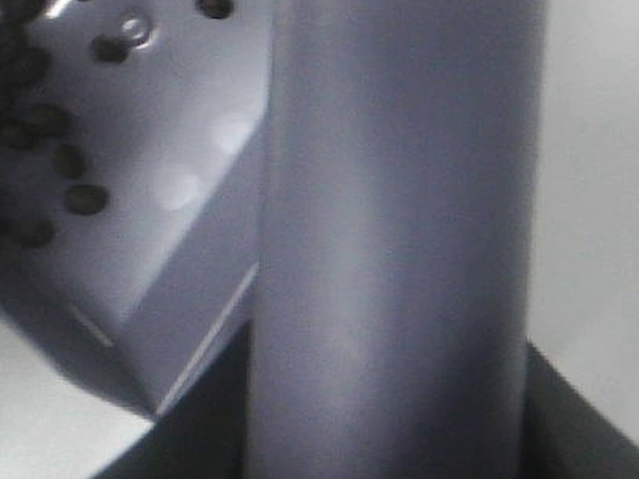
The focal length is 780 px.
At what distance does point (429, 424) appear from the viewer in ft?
0.27

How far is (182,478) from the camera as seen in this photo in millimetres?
78

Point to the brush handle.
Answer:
(404, 214)

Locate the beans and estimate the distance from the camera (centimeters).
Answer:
[5, 135], 23.9 centimeters

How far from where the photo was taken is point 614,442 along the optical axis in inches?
3.31

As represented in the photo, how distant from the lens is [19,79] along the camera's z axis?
236 mm

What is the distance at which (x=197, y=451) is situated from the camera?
83mm

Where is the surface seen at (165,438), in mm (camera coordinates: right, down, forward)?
(-16, 21, 87)

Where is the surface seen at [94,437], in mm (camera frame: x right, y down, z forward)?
(-65, 57, 242)

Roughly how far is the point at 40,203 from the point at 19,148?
1.7cm

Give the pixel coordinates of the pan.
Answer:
[159, 181]

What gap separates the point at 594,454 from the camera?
0.263ft

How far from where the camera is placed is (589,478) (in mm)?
76

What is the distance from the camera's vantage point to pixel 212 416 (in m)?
0.09

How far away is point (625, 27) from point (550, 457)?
161 millimetres
